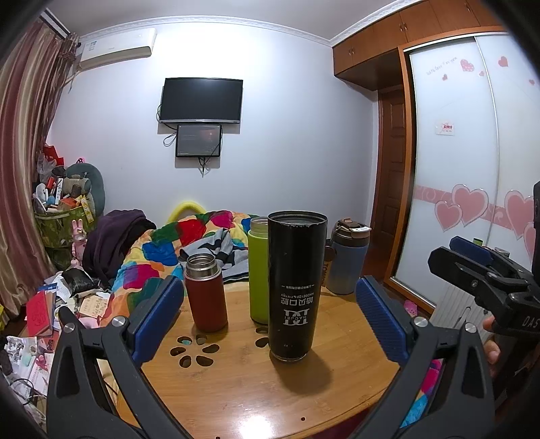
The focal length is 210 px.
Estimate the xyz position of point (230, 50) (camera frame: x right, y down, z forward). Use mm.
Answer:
(-396, -1660, 1526)

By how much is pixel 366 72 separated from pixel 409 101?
90.3cm

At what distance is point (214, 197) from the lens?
1883mm

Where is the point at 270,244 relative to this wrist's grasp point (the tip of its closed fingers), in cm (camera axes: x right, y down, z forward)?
(0.0, -0.8, 7.9)

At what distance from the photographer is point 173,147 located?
1.638 m

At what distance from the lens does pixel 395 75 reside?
1.518 m

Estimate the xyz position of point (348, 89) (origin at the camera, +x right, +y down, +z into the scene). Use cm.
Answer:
(95.3, -157.7, 205.1)

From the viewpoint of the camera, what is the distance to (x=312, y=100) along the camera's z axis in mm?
1939

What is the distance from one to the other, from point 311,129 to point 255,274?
6.696ft

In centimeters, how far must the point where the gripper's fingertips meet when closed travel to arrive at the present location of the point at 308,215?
10.5

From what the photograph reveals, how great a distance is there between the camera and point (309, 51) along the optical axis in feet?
5.812

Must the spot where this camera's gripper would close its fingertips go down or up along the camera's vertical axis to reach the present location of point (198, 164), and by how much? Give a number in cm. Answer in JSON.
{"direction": "up", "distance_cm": 52.5}

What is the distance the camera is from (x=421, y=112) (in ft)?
3.579

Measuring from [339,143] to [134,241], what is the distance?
217.7cm

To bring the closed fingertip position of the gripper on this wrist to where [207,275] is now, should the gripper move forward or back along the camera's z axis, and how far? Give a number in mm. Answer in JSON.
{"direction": "forward", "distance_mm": 149}

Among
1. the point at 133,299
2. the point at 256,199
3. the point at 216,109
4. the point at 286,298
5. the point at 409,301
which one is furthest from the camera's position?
the point at 256,199

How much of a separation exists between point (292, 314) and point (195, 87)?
6.358 feet

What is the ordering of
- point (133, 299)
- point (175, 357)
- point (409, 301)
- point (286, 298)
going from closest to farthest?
1. point (286, 298)
2. point (175, 357)
3. point (133, 299)
4. point (409, 301)

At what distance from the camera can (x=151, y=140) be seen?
154.7 centimetres

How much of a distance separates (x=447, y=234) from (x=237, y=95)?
6.669ft

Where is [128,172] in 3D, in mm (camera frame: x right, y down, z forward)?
(-1296, -423, 1535)

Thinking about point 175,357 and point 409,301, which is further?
point 409,301

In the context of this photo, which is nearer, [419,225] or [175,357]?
[175,357]

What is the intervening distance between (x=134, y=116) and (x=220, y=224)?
145.9cm

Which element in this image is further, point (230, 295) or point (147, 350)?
point (230, 295)

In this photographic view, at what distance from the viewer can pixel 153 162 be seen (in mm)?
1607

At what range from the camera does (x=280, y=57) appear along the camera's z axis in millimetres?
1705
